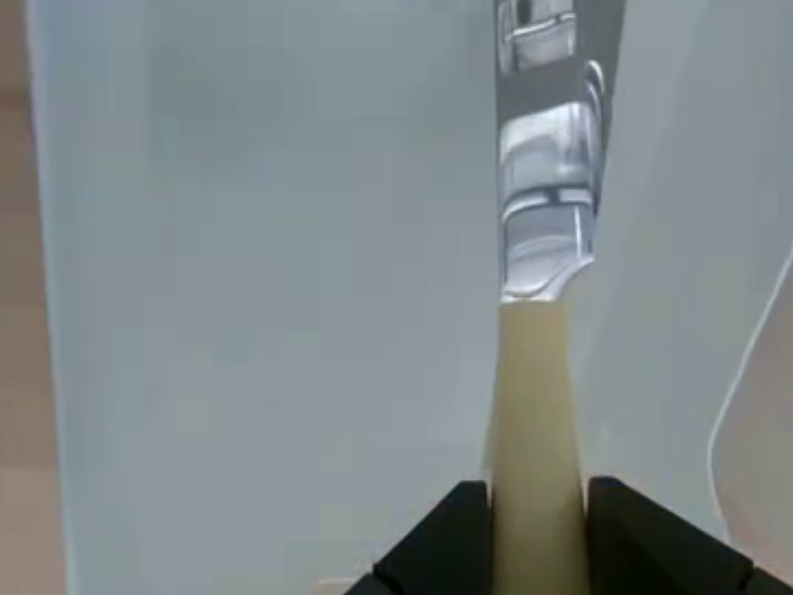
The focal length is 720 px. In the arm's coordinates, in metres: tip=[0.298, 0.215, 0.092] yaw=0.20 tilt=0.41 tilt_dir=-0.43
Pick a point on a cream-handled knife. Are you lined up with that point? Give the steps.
Cream-handled knife: at (540, 395)
Going straight down, the gripper lands at: (384, 260)
Offset right in the picture ≈ 0.001 m
Offset up in the picture ≈ 0.019 m (measured in the arm's xy plane; from this camera angle, the point appears below the landing spot)
Picture right, in the arm's axes = (cos(yaw), sin(yaw)) = (cos(0.20), sin(0.20)) = (0.980, 0.199)
Picture up, in the arm's axes = (-sin(yaw), cos(yaw)) = (-0.199, 0.980)
Move = offset right · picture right + offset up · picture up = 0.001 · (0.980, 0.199) + 0.019 · (-0.199, 0.980) = (-0.003, 0.019) m
Target = tip + move = (0.298, 0.215) + (-0.003, 0.019) = (0.295, 0.234) m
Length of the move = √((-0.003)² + 0.019²) = 0.019 m
Lined up (within 0.02 m)? 0.019 < 0.02, so yes
